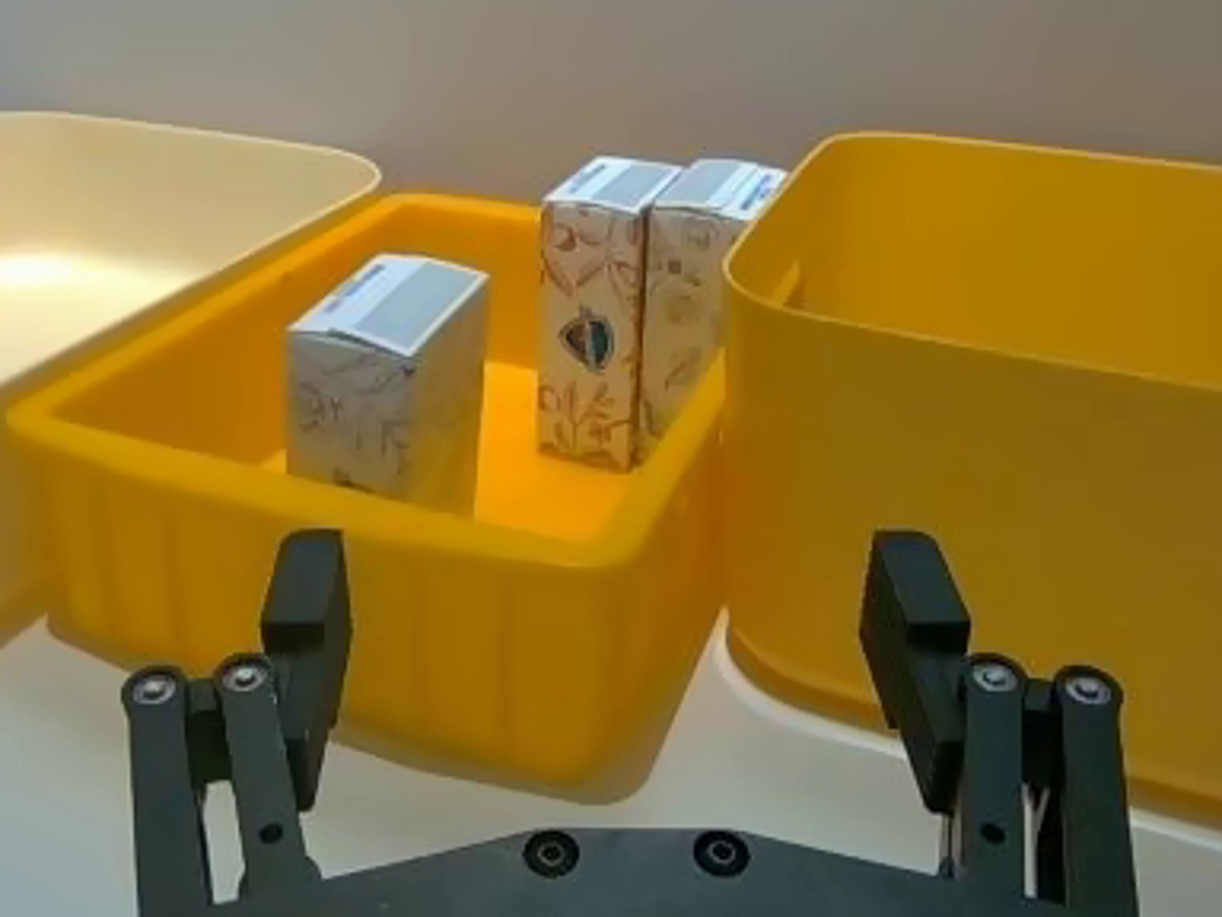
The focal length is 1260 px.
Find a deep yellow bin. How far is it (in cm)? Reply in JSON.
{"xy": [523, 632], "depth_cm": 29.4}
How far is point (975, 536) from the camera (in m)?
0.30
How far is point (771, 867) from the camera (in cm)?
12.1
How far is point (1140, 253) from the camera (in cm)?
44.3
